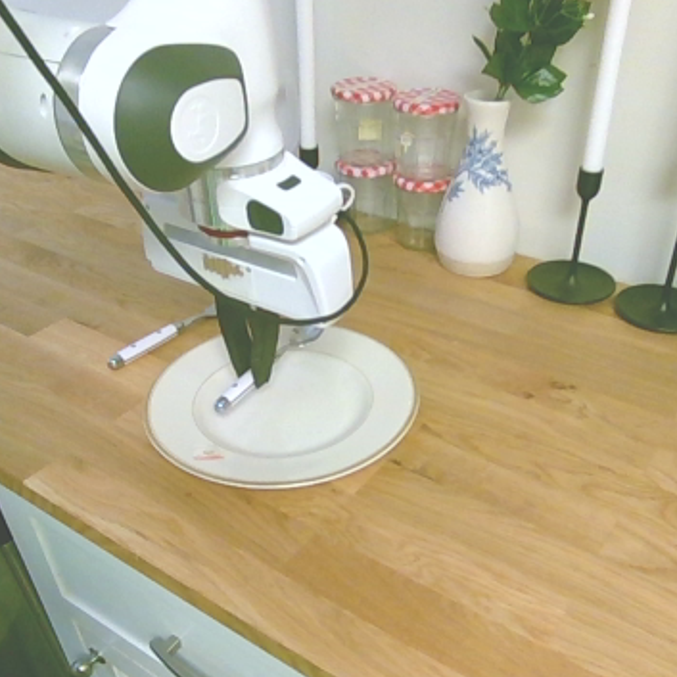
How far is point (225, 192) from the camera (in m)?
0.546
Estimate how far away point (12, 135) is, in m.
0.471
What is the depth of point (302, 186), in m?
0.562
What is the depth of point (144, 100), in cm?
42.7
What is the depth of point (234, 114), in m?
0.479
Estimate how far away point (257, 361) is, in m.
0.683
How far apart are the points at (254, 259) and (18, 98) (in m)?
0.201
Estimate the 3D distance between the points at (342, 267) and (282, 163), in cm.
8.8
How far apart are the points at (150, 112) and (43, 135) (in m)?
0.079
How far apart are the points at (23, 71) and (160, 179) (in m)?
0.099
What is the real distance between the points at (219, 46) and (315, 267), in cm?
15.9
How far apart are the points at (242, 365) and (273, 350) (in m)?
0.033
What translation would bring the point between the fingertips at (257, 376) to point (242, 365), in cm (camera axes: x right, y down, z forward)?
-1.2, -1.0, -1.6
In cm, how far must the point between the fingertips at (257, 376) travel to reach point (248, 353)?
2.7
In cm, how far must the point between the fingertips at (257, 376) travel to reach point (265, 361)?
3.0
